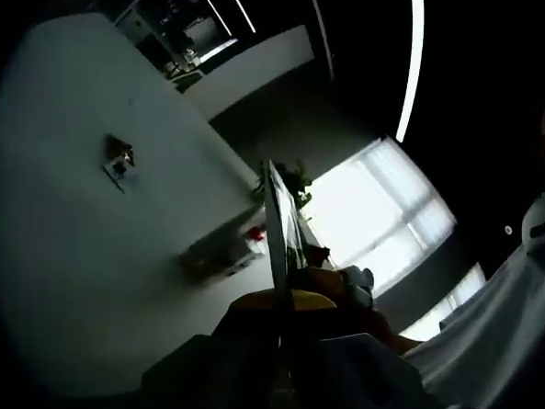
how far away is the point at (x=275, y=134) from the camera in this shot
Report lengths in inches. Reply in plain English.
The distance between the lens and the point at (x=275, y=134) is 120.1 in.
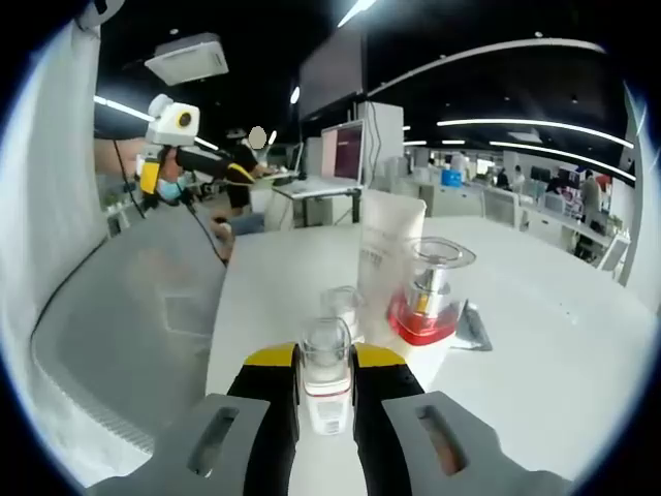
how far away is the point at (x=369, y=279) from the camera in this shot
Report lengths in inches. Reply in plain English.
The distance between the lens and the point at (x=369, y=279) is 6.2 in.
